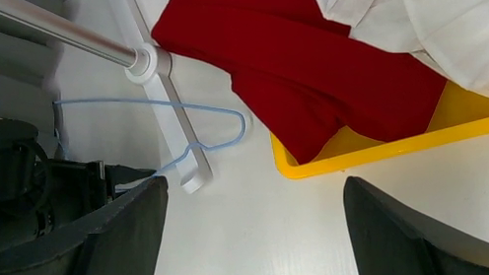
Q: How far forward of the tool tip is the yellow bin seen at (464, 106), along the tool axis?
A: 16.0 cm
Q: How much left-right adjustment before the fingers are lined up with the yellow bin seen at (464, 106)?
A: right by 18.8 cm
